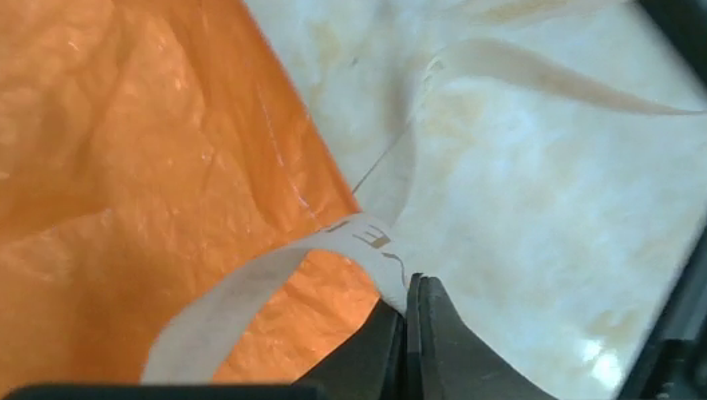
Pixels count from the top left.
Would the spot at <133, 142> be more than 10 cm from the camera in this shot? yes
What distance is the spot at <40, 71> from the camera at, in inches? roughly 6.4 in
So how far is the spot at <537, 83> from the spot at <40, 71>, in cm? roughly 25.5 cm
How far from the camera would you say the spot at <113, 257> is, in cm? roughly 17.9 cm
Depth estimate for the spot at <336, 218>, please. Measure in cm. roughly 23.1 cm
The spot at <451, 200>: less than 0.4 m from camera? yes
